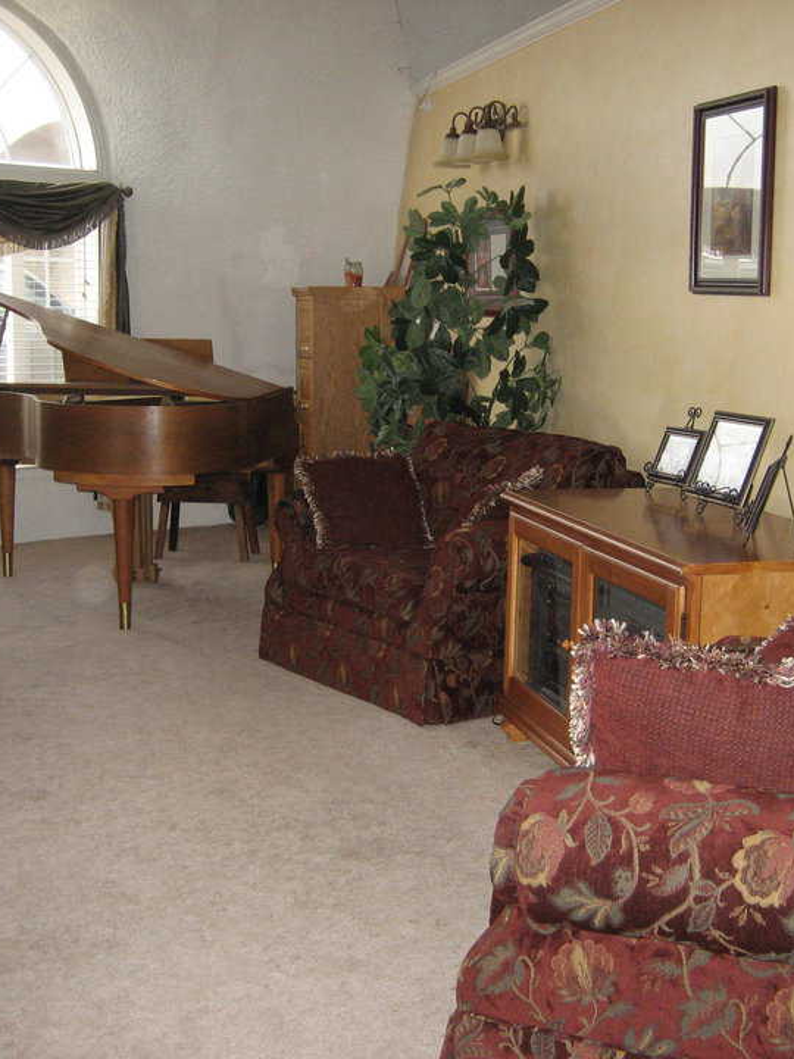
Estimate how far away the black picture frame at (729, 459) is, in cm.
365.6
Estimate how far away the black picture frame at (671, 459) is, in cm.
396.7
